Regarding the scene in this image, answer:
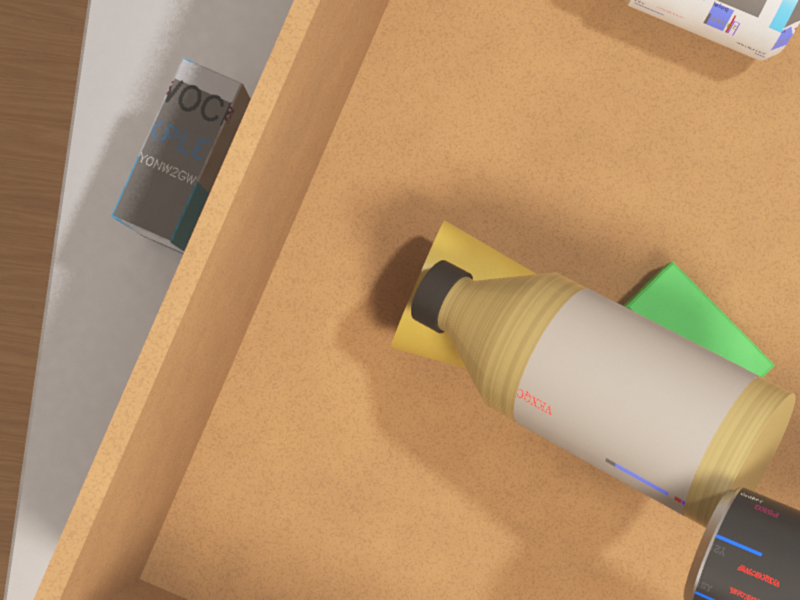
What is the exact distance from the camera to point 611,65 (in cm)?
80.3

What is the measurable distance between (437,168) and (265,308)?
109mm

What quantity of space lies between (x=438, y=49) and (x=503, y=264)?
0.125m

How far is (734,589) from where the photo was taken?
23.60 inches

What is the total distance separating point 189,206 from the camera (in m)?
0.714

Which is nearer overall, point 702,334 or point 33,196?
point 702,334

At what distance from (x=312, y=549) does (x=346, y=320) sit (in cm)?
11.3

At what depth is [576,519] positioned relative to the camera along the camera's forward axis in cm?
79.0

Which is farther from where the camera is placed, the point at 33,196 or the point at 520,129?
the point at 33,196

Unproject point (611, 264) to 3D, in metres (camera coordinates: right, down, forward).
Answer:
(0.104, -0.017, 0.797)

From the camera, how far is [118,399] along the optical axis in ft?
2.614

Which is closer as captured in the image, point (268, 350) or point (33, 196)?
point (268, 350)

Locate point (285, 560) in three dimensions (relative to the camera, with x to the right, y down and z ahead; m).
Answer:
(-0.056, 0.127, 0.789)

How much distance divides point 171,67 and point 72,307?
12.9 centimetres

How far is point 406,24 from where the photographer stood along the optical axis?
805mm

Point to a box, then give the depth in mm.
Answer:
[182,155], 709 mm

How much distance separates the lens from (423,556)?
789mm

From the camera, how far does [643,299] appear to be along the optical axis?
772 millimetres
